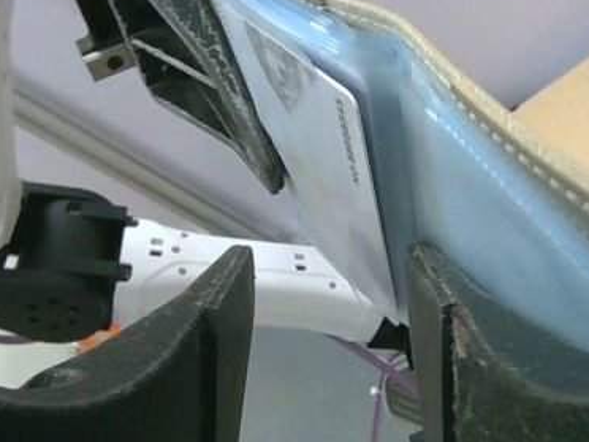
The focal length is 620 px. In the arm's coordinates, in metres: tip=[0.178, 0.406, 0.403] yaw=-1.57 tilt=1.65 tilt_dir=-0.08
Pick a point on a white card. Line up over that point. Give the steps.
White card: pixel (311, 114)
Where the gripper would land: (379, 285)
Error right in the picture ≈ 0.015 m, ignoring height (the point only appears left of the landing spot because of the viewpoint)
Error up in the picture ≈ 0.019 m
Picture right, in the arm's axes = (cos(yaw), sin(yaw)) = (cos(-1.57), sin(-1.57)) = (0.001, -1.000)
Picture up, in the arm's axes = (-sin(yaw), cos(yaw)) = (1.000, 0.001)
Move = error right × picture right + error up × picture up = 0.015 × (0.001, -1.000) + 0.019 × (1.000, 0.001) = (0.019, -0.015) m
Target = tip + move = (0.178, 0.406) + (0.019, -0.015) = (0.197, 0.391) m
Distance to move = √(0.019² + (-0.015)²) = 0.024 m
Already lined up (within 0.02 m)? 0.024 ≥ 0.02, so no
